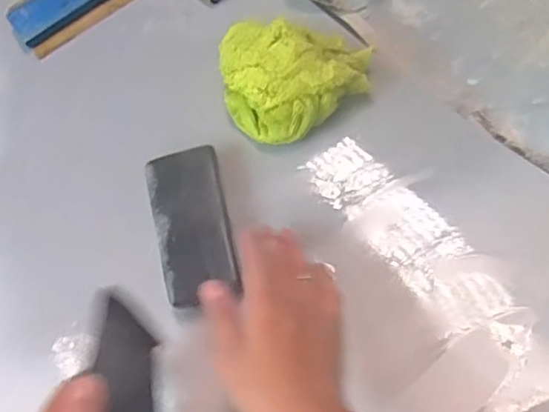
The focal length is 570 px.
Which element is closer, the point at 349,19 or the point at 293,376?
the point at 293,376

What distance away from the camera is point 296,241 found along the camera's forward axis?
47.8 cm

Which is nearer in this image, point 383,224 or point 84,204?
point 383,224

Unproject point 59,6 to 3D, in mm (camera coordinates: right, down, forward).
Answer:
(-242, -225, 646)

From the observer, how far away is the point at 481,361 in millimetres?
433

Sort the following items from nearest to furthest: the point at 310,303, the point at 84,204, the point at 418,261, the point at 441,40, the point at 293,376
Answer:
1. the point at 293,376
2. the point at 310,303
3. the point at 418,261
4. the point at 441,40
5. the point at 84,204

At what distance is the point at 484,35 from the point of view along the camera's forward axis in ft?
1.80

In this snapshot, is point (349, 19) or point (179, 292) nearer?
point (179, 292)

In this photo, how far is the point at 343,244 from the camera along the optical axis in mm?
483

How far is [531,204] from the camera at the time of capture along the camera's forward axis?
0.45 metres

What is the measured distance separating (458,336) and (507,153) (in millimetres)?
156

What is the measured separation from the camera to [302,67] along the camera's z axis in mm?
492

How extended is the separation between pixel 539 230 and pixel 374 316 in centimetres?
14.5

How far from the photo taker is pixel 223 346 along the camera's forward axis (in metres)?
0.38

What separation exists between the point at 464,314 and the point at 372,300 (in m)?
0.07

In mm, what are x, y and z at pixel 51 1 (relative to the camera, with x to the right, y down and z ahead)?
(-252, -232, 649)

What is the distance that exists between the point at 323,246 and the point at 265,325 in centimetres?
12.2

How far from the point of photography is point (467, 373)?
0.43 meters

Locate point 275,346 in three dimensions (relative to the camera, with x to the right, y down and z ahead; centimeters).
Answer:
(0.1, 9.1, 36.9)

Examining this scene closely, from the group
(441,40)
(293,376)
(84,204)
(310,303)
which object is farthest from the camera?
(84,204)

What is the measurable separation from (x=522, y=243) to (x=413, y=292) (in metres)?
0.09

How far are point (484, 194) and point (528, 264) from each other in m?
0.07

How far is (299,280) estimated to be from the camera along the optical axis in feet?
1.43
